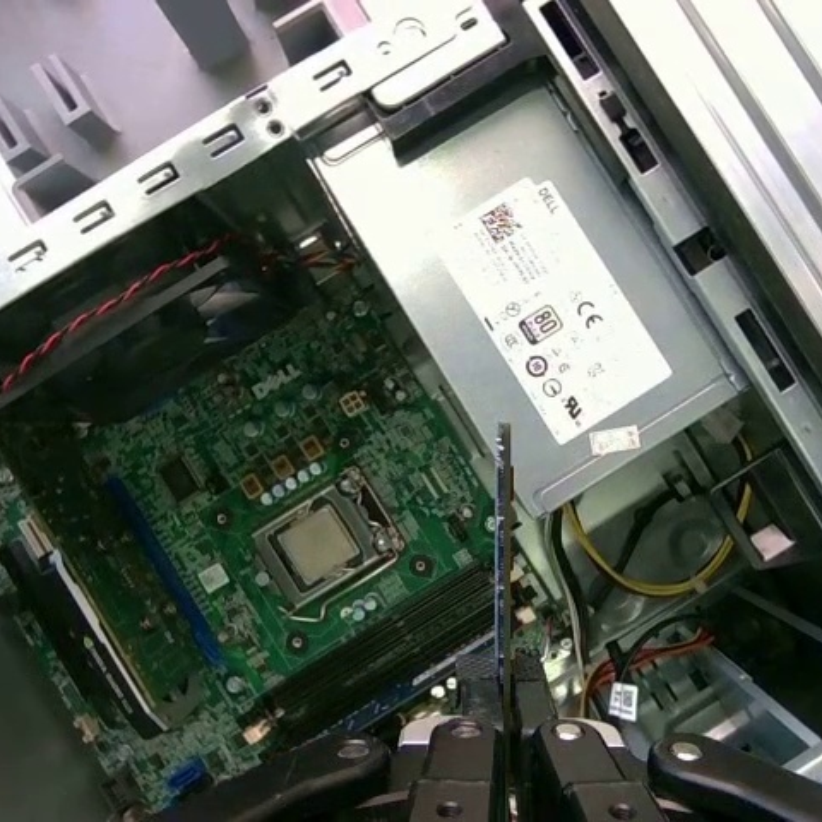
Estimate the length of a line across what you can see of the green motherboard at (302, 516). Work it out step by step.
Actual span: about 24.6 cm
Edge pixels: (26, 633), (463, 449)
Span in pixels = sqrt((463 - 26)^2 + (633 - 449)^2) = 474 px
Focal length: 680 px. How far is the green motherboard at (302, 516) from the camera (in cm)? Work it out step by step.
Depth = focal length * actual span / span in pixels = 680 * 24.6 / 474 = 35.3 cm
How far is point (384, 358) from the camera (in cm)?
35.4
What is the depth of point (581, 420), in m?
0.21
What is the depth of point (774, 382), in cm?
20.5
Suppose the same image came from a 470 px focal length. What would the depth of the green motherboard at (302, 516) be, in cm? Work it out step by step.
Depth = focal length * actual span / span in pixels = 470 * 24.6 / 474 = 24.4 cm
